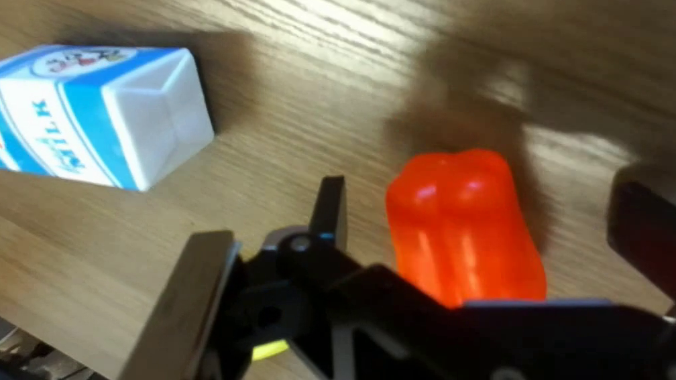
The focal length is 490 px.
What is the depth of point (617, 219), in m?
0.155
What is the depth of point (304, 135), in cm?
18.6
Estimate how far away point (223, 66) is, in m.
0.184
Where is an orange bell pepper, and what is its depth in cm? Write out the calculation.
Location: (463, 244)
Edge pixels: (394, 243), (523, 219)
Apparent span = sqrt((523 - 394)^2 + (243 - 219)^2) = 131 px
Physical span ≈ 4.0 cm
Depth = focal length * physical span / apparent span = 490 * 4.0 / 131 = 15.0 cm
